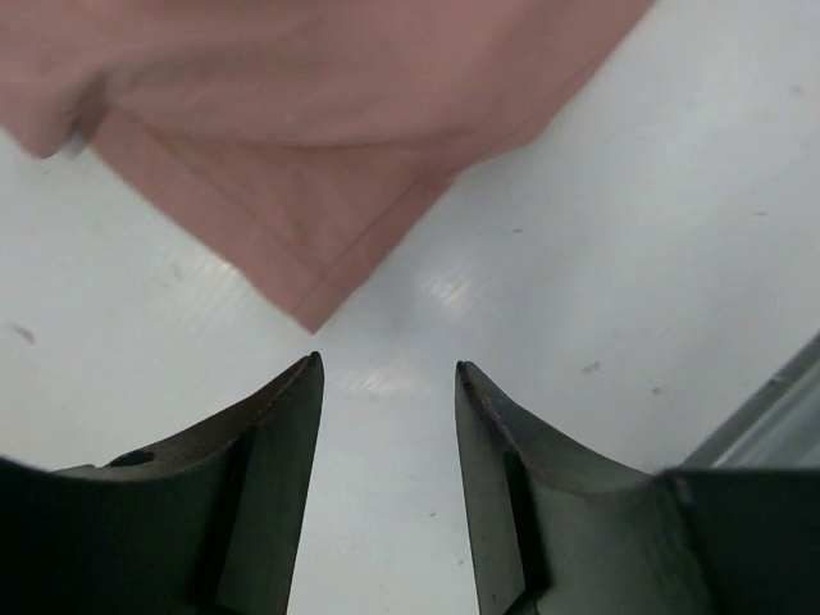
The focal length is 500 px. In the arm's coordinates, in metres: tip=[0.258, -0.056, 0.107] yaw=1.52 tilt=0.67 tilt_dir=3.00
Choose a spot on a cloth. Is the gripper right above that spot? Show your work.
Cloth: pixel (295, 128)
Spot straight below the gripper: (383, 304)
Gap right in the image ≈ -0.040 m
Gap up in the image ≈ 0.082 m
Image right, in the arm's axes = (cos(yaw), sin(yaw)) = (cos(1.52), sin(1.52)) = (0.051, 0.999)
Image up, in the arm's axes = (-sin(yaw), cos(yaw)) = (-0.999, 0.051)
Move = gap right × image right + gap up × image up = -0.040 × (0.051, 0.999) + 0.082 × (-0.999, 0.051) = (-0.084, -0.036) m
Goal = tip + move = (0.258, -0.056) + (-0.084, -0.036) = (0.174, -0.092) m
Distance to move = √((-0.084)² + (-0.036)²) = 0.091 m
Lined up (within 0.02 m)? 0.091 ≥ 0.02, so no
